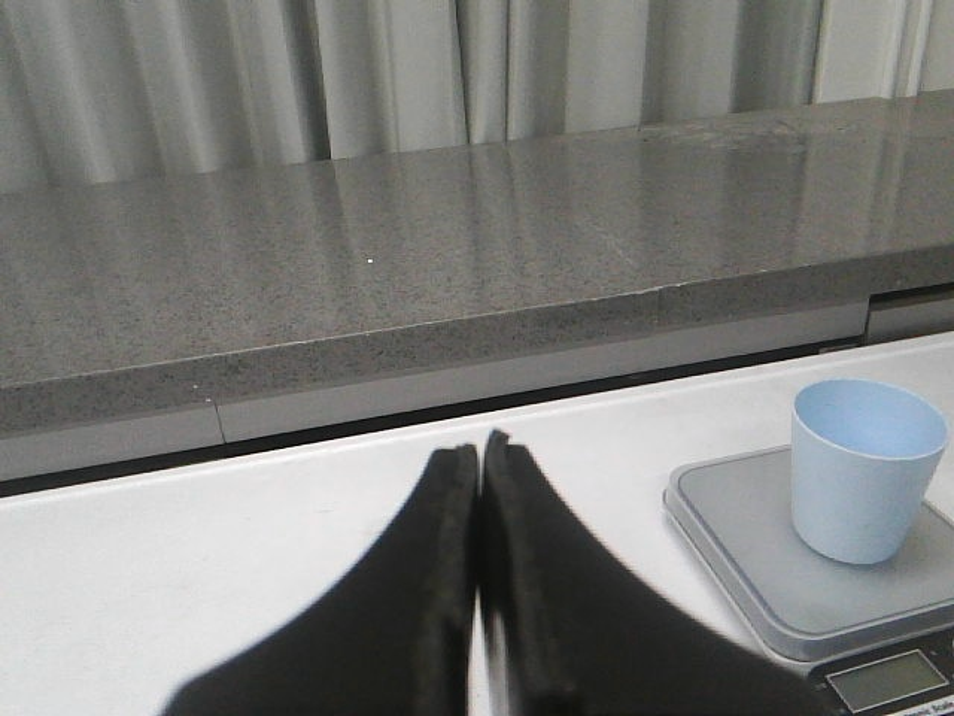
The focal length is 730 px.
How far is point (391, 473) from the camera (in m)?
0.57
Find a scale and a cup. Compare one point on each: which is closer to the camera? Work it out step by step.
Scale: pixel (866, 630), depth: about 37.8 cm
Cup: pixel (869, 440), depth: about 42.0 cm
Depths: 37.8 < 42.0
Closer: scale
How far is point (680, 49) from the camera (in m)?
1.20
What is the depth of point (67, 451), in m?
0.57
